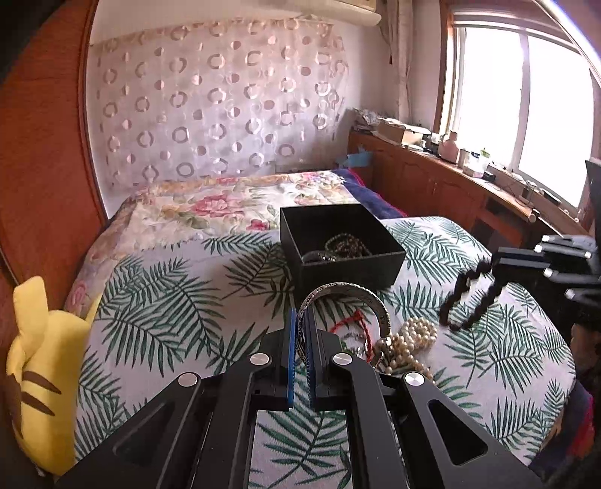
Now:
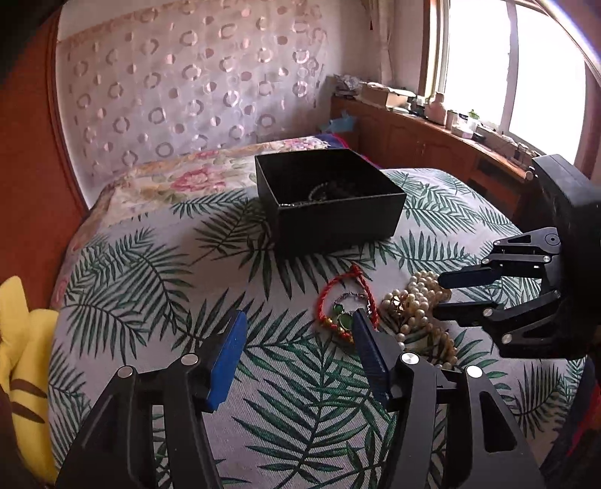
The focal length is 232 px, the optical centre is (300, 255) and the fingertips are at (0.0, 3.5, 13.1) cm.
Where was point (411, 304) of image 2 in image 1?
[400, 345]
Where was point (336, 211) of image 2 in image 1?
[346, 266]
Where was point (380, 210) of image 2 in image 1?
[383, 267]
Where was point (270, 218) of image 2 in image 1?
[291, 265]
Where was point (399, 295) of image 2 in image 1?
[391, 337]
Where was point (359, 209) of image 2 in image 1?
[366, 265]
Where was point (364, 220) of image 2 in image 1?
[369, 275]
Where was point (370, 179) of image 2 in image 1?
[378, 236]
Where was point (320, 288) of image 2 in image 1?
[329, 328]
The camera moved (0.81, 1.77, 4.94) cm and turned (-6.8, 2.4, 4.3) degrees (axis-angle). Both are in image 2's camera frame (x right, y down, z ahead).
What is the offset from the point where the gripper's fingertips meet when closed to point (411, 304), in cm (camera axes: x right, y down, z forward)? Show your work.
In image 1: (400, 345)
Lens distortion: too large to triangulate
Depth by eye ≈ 16.5 cm
Right of the camera ≈ 8.8 cm
Down from the camera ≈ 3.8 cm
From the fingertips = (right, down, depth) - fingertips = (8.8, 3.8, 16.5) - (0.0, 3.5, 13.1) = (8.8, 0.3, 3.4) cm
Is that point where the fingertips would close? no
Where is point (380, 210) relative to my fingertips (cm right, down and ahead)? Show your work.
In image 1: (383, 267)
Lens distortion: too large to triangulate
Depth by eye ≈ 20.5 cm
Right of the camera ≈ 7.5 cm
Down from the camera ≈ -4.2 cm
From the fingertips = (right, down, depth) - fingertips = (7.5, -4.2, 20.5) - (0.0, 3.5, 13.1) = (7.5, -7.7, 7.4) cm
Is that point where the fingertips would close? no
